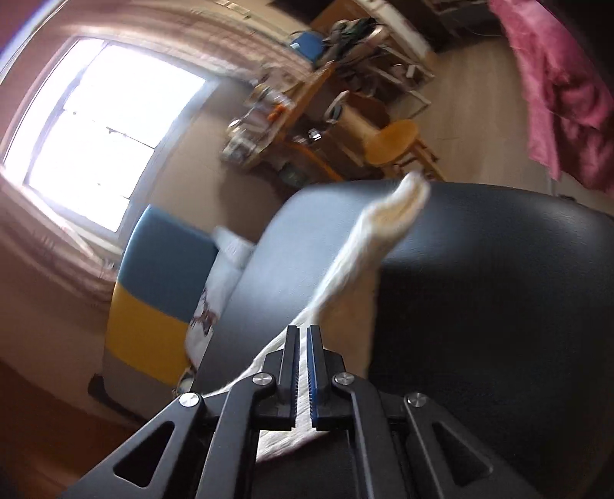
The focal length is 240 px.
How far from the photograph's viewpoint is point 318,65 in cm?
89.9

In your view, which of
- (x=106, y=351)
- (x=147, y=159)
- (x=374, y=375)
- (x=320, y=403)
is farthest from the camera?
(x=147, y=159)

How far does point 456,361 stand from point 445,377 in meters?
0.01

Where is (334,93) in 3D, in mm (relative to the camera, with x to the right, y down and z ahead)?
(143, -762, 821)

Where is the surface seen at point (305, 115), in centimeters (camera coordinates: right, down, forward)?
(1.7, -66.5, 88.1)

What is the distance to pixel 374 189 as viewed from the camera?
0.756ft

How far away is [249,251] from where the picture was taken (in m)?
0.55

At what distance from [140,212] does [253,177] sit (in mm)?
657

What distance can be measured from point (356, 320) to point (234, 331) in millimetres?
265

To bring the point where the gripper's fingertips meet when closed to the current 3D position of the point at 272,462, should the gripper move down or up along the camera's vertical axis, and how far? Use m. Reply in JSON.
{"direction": "down", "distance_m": 0.160}

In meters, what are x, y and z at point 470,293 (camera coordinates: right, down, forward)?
(0.102, 0.016, 0.116)

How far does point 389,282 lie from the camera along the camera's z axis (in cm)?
17.2

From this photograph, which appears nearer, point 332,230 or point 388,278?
point 388,278

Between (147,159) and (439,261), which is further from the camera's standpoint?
(147,159)

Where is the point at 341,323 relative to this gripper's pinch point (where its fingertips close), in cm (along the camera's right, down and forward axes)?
(2.7, 0.3, 3.4)

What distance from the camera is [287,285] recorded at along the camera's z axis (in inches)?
11.55

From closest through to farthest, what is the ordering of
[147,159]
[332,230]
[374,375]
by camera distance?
[374,375] → [332,230] → [147,159]

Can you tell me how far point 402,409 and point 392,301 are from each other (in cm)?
10.8

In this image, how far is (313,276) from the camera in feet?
0.84

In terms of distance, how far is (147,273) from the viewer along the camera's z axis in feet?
2.82

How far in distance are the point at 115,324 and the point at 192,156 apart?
93.8cm

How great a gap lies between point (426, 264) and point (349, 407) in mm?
120

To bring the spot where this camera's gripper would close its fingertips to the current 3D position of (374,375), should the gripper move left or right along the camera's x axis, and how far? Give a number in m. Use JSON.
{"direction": "right", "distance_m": 0.050}

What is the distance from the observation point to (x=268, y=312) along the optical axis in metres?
0.30

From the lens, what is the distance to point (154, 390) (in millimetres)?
929

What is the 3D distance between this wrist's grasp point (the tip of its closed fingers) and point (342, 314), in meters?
0.04

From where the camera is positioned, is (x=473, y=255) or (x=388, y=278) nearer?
(x=473, y=255)
